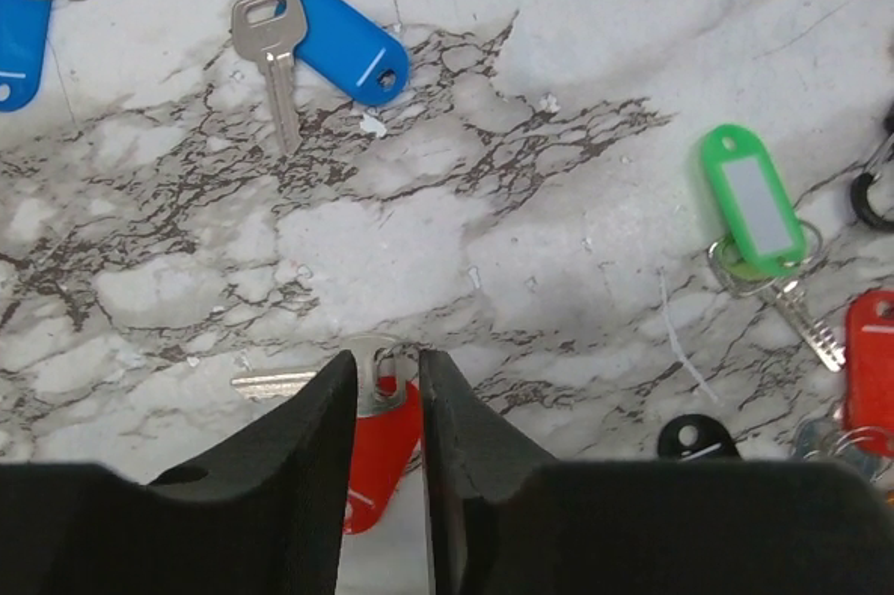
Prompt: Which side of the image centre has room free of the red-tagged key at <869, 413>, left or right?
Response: left

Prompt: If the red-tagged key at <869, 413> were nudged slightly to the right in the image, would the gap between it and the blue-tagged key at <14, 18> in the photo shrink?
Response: no

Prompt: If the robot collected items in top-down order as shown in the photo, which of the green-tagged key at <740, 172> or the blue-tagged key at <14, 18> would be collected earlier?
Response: the blue-tagged key

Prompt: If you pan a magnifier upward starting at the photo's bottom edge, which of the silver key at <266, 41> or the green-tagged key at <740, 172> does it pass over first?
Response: the green-tagged key

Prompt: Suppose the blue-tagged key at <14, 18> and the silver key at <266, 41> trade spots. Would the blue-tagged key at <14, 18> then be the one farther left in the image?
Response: no

